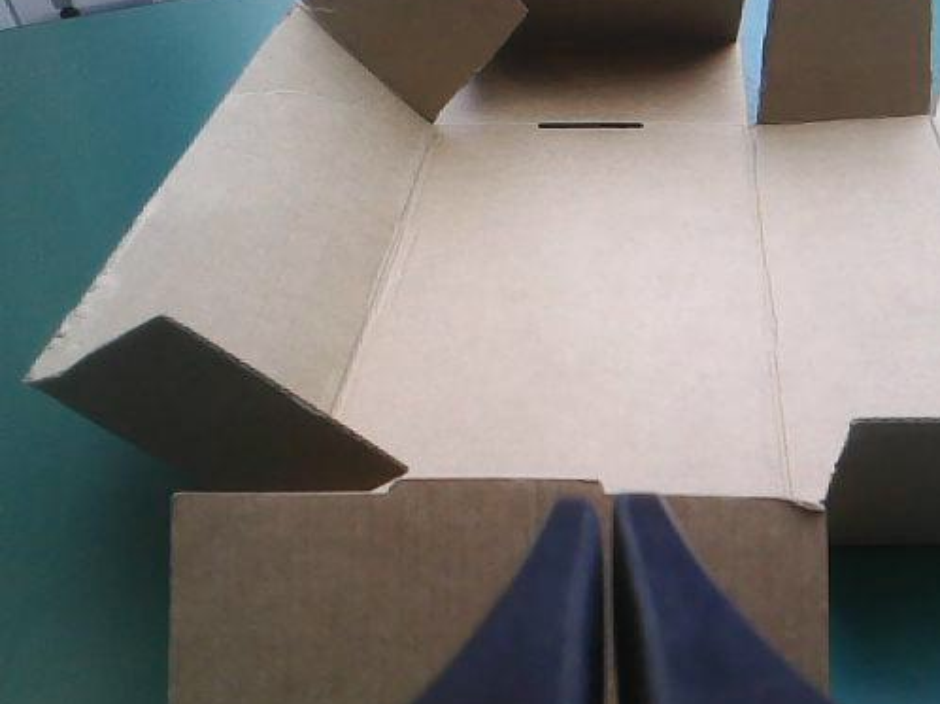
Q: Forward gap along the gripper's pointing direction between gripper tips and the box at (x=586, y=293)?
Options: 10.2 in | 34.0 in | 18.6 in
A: 10.2 in
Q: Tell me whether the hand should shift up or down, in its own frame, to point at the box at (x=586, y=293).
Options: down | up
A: down
